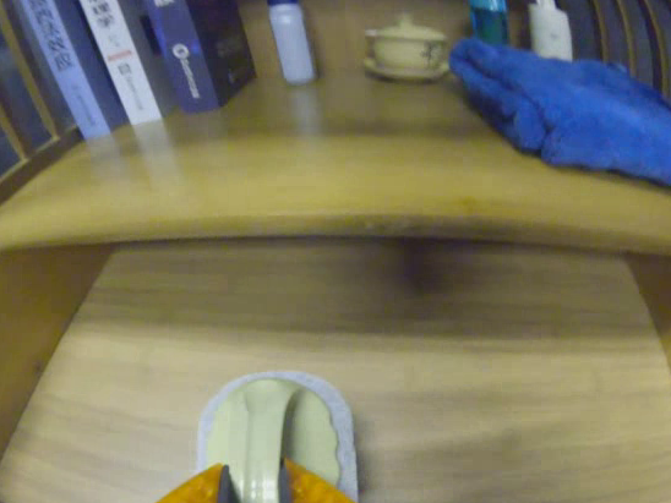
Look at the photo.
Query: The spot at pixel (338, 47) to the cup @ (273, 439), how far (centimetres)? Digits only.
Result: 46.2
Query: In this image, which is closer: the cup @ (273, 439) or the spot at pixel (321, 94)?
Result: cup @ (273, 439)
Query: Determine whether the spot at pixel (246, 288) or the spot at pixel (142, 432) is closer to the camera.
Result: spot at pixel (142, 432)
Query: Distance between the spot at pixel (246, 288) and the spot at pixel (363, 349) please
Answer in centimetres. Digits only.
Result: 10.7
